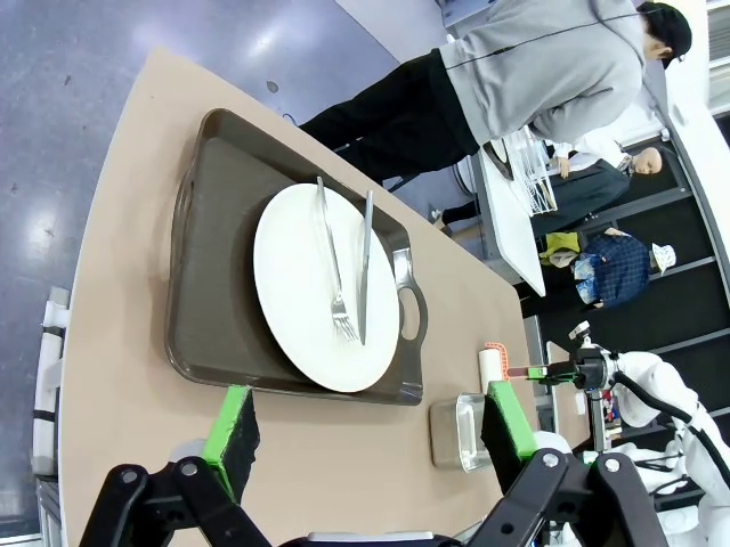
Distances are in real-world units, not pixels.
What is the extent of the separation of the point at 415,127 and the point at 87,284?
3.440 ft

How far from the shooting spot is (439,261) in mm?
810

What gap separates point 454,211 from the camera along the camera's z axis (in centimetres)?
298.8

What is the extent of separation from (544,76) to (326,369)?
963 millimetres

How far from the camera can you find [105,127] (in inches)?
43.99

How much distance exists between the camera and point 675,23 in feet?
2.446

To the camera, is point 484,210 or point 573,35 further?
point 484,210

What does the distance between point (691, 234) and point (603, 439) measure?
2.497 meters

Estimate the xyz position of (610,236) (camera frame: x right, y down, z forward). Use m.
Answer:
(2.019, -0.355, 2.960)

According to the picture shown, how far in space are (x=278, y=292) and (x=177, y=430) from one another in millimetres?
178

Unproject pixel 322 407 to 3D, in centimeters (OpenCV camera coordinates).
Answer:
(-4.7, 14.4, 45.1)

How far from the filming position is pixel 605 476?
8.3cm

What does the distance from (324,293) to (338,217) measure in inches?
4.36

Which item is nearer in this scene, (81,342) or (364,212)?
(81,342)

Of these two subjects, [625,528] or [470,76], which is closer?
[625,528]

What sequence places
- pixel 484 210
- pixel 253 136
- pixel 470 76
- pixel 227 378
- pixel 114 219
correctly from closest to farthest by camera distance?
pixel 114 219 → pixel 227 378 → pixel 253 136 → pixel 470 76 → pixel 484 210

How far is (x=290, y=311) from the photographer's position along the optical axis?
1.418 ft

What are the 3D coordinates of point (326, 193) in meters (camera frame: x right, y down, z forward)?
(-0.048, -0.113, 0.528)

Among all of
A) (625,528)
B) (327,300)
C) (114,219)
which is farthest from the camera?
(327,300)

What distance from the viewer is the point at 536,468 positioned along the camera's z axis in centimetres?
8.9

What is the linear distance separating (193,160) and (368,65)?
2.894 metres

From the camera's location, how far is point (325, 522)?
401 mm

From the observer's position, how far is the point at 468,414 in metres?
0.643
